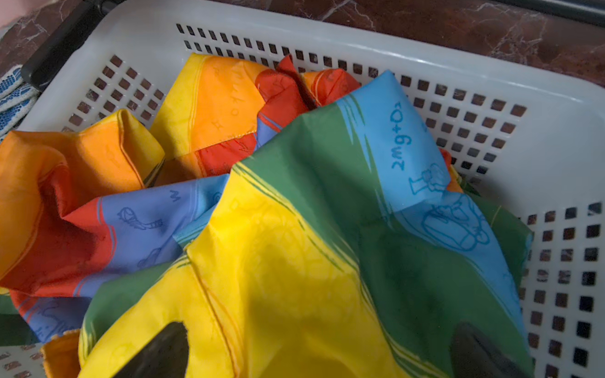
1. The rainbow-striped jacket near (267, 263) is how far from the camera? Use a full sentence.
The camera is separated from the rainbow-striped jacket near (267, 263) by 119 millimetres.
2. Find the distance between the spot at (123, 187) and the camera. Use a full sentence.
The spot at (123, 187) is at a depth of 213 millimetres.
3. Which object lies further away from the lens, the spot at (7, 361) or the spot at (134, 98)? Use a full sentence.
From the camera's viewpoint, the farther of the spot at (7, 361) and the spot at (134, 98) is the spot at (134, 98).
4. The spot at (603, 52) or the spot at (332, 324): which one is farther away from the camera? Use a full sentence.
Out of the spot at (603, 52) and the spot at (332, 324), the one further from the camera is the spot at (603, 52).
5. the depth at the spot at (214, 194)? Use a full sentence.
The distance from the camera to the spot at (214, 194) is 203 millimetres.
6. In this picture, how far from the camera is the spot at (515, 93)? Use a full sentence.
In this image, the depth of the spot at (515, 93) is roughly 155 millimetres.
